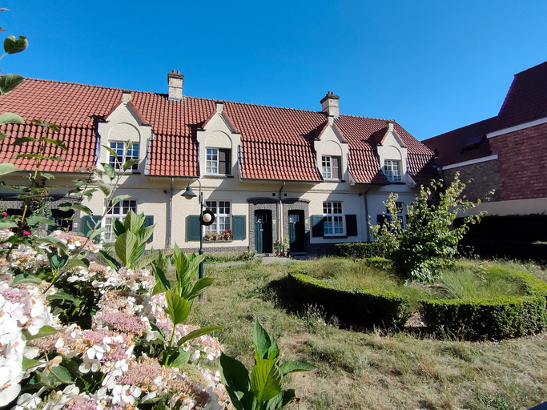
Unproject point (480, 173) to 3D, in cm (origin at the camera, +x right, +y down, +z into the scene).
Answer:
(1285, -197, 1791)

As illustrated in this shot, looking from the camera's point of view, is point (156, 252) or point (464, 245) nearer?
point (156, 252)

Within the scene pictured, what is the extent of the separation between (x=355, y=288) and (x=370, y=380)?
243cm

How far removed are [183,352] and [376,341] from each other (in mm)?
3969

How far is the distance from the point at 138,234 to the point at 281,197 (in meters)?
14.1

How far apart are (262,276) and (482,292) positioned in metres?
5.68

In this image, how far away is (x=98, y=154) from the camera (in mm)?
12812

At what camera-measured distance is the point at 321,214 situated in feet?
54.4

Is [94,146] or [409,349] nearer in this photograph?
[409,349]

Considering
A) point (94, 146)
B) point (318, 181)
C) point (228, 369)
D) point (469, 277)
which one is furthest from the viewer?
point (318, 181)

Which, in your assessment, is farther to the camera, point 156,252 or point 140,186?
point 140,186

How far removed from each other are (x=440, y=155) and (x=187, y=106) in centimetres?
1858

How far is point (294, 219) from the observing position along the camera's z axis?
16.2m

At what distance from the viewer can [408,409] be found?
9.95 ft

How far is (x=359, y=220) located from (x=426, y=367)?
13.9m

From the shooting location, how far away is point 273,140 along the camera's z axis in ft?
53.9

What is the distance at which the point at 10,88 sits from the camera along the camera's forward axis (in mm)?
1398

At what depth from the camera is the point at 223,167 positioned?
15314 mm

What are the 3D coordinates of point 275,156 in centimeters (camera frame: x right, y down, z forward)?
(11, -277, 1593)

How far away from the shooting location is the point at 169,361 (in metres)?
1.62

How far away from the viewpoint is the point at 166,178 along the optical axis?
1368 cm

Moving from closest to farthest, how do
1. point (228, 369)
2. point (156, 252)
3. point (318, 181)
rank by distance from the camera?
point (228, 369) → point (156, 252) → point (318, 181)

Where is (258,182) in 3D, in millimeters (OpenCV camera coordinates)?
(-855, -1253, 15243)
